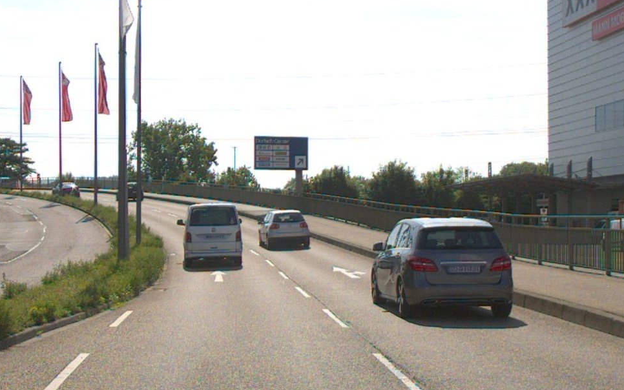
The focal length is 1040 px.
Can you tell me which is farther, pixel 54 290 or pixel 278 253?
pixel 278 253

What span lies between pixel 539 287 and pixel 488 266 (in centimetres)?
259

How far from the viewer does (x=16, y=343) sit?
1173 cm

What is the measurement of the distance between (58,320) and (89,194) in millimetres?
64983

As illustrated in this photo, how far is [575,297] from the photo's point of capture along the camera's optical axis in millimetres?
16087

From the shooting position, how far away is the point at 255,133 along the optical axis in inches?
2582

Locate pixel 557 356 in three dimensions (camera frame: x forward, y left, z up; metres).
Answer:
(11.26, -2.62, -1.64)

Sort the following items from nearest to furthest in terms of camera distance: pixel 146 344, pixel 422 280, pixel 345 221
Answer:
pixel 146 344, pixel 422 280, pixel 345 221

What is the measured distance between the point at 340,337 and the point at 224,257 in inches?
830

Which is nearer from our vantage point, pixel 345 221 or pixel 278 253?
pixel 278 253

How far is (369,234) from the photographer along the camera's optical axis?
3993 centimetres

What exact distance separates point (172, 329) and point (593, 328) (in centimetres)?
554

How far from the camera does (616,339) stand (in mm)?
12657

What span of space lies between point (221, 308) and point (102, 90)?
5974 cm

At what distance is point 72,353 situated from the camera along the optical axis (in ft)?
36.2

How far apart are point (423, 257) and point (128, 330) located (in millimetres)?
4778

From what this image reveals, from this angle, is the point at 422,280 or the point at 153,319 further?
the point at 422,280

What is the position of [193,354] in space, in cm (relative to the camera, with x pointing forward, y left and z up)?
(1110, 127, -164)

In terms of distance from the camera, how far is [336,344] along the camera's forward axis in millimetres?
12107

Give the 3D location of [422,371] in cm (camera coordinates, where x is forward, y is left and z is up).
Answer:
(1030, -108, -166)

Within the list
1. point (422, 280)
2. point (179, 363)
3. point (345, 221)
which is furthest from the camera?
point (345, 221)

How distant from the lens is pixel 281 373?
988cm

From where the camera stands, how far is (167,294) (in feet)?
62.9
